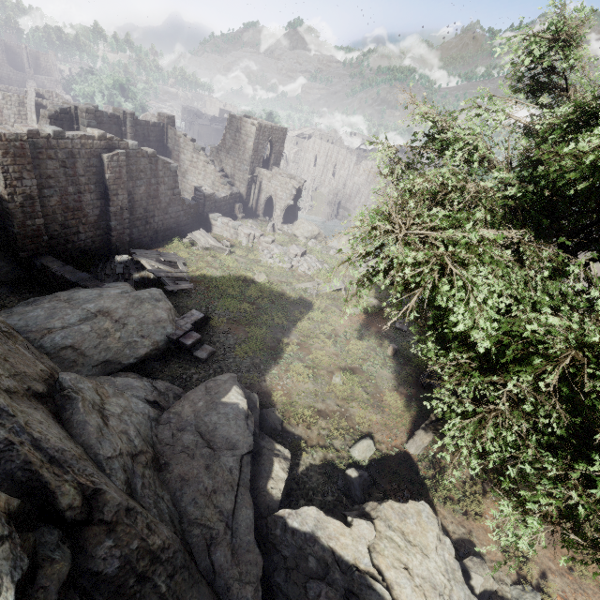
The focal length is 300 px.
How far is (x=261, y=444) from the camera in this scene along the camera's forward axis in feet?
31.3

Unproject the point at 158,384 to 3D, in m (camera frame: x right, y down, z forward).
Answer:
(-5.19, 3.12, 11.04)

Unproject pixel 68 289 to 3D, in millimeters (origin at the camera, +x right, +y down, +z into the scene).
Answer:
(-12042, -562, 15633)

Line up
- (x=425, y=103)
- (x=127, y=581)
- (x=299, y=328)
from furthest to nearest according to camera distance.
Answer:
(x=299, y=328) > (x=425, y=103) > (x=127, y=581)

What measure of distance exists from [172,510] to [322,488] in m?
4.91

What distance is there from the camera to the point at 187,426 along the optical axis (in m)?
9.16

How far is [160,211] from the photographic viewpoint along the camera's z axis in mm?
23125

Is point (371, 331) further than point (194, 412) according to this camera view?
Yes

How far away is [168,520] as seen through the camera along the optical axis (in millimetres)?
6438

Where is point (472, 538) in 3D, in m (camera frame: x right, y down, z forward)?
(5.36, 7.39, 9.29)

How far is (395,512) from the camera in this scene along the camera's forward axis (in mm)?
7480

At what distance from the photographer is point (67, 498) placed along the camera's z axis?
15.2 feet

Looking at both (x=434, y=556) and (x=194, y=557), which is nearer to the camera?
(x=194, y=557)

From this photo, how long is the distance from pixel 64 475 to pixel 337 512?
7098 millimetres

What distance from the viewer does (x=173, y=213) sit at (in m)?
24.5

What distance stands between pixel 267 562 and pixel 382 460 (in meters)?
5.45

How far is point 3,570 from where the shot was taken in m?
3.16

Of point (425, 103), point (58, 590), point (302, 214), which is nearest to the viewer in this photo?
point (58, 590)

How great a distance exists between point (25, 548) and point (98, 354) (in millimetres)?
9474

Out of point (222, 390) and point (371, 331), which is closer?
point (222, 390)

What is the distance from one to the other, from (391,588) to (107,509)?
6.20 metres

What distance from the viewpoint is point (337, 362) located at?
15.5m

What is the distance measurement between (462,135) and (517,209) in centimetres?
198
